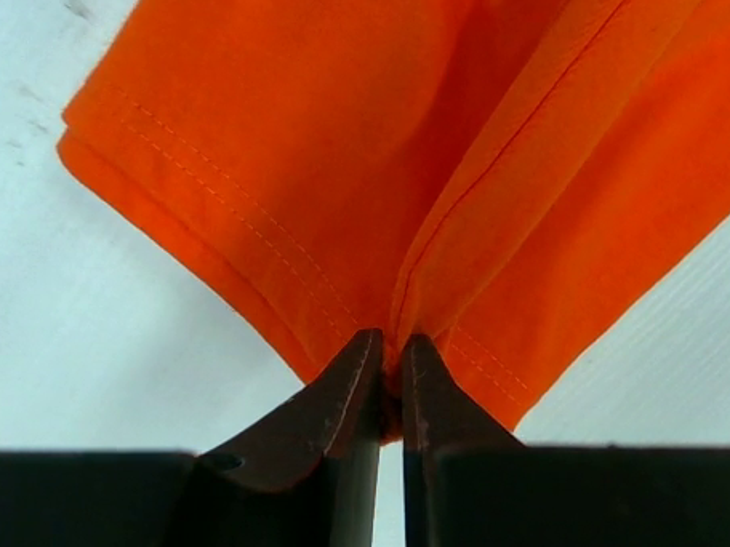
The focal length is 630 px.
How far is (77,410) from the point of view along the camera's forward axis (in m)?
0.233

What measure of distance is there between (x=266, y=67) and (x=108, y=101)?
46 mm

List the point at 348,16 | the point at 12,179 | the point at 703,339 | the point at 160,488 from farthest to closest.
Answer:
the point at 703,339 → the point at 12,179 → the point at 348,16 → the point at 160,488

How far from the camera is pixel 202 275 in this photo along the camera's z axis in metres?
0.202

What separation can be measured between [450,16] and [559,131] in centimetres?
6.0

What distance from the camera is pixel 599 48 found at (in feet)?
0.439

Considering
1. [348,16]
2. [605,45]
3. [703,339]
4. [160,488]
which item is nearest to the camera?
[160,488]

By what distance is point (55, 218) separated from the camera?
8.12 inches

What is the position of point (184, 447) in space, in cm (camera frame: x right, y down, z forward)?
(-6.7, 6.5, 23.9)

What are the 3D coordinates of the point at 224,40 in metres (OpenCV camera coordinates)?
(-0.039, -0.065, 0.178)

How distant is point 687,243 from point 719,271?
0.020 m

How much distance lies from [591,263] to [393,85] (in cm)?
8.6

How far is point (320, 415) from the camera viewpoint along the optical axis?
3.73 inches

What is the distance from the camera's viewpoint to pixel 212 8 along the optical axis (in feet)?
0.576

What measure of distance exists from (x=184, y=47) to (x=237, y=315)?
87 mm

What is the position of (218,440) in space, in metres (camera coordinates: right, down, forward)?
(-0.054, 0.062, 0.238)

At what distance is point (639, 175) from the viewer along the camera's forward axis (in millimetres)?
191

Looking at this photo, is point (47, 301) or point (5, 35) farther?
point (47, 301)

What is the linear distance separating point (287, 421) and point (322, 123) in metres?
0.115

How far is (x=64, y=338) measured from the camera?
0.222 m

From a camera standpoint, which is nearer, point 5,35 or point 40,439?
point 5,35

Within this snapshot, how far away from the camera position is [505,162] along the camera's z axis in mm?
138
